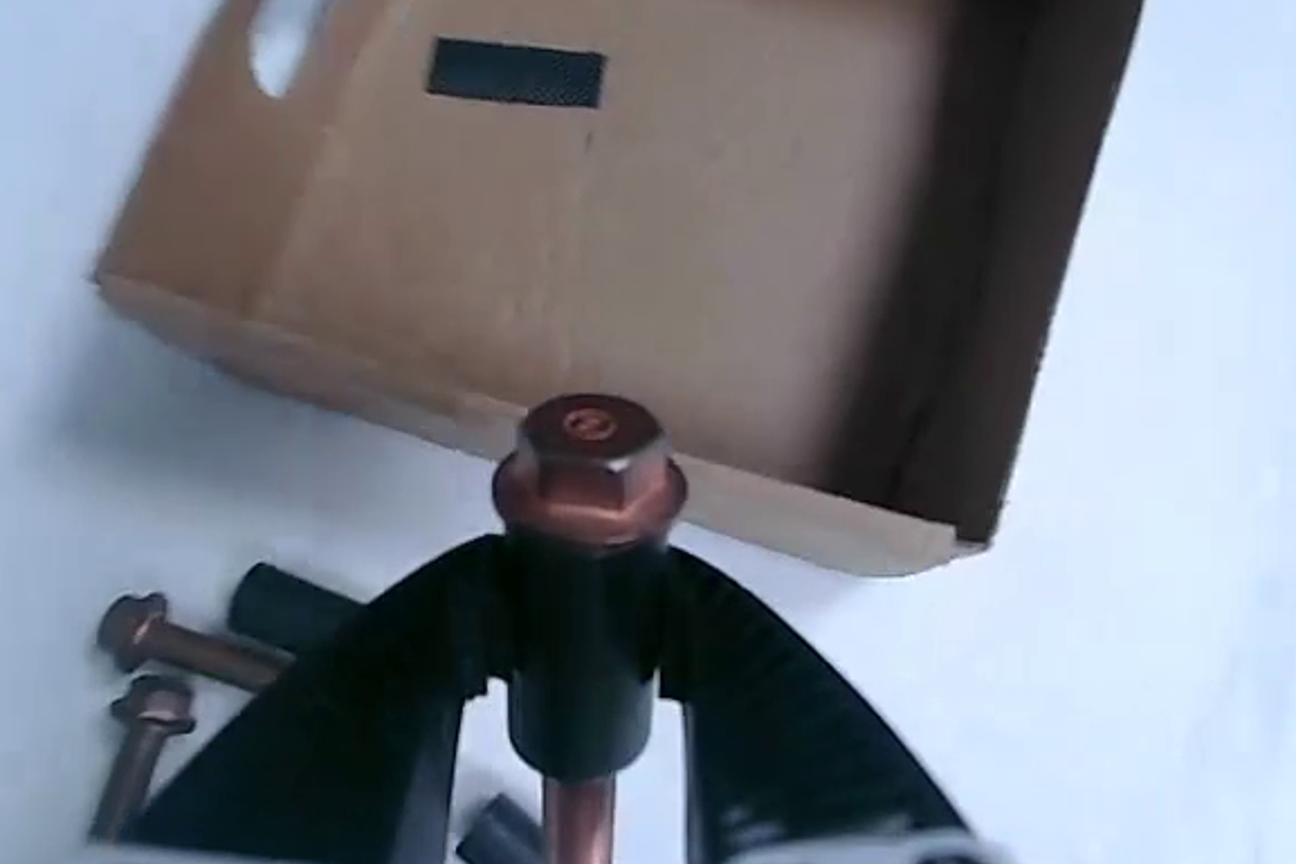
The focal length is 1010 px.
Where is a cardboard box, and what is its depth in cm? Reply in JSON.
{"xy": [623, 227], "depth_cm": 27.7}
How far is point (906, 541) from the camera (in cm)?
19.5
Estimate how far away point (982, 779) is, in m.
0.247
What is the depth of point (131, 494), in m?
0.268
